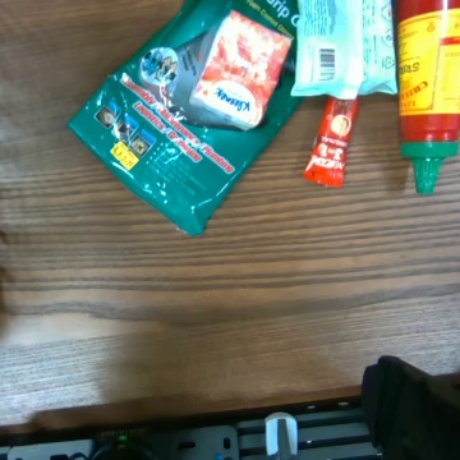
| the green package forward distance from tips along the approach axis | 263 mm |
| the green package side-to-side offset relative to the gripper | right 7 mm |
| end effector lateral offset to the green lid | right 199 mm |
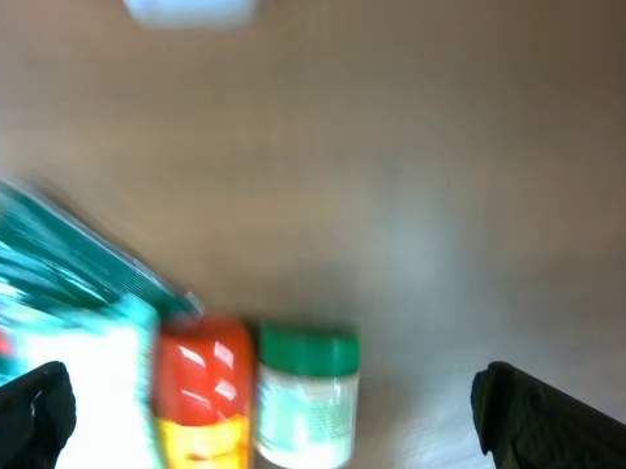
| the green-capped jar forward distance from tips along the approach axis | 116 mm |
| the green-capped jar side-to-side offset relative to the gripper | right 18 mm |
